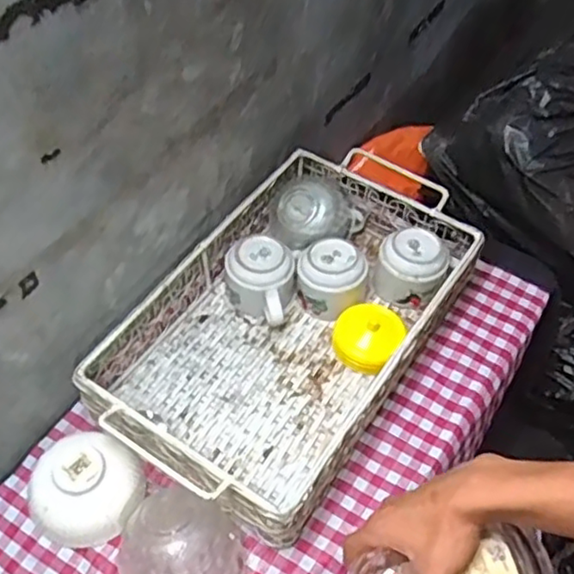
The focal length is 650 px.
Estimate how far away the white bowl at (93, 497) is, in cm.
61.5
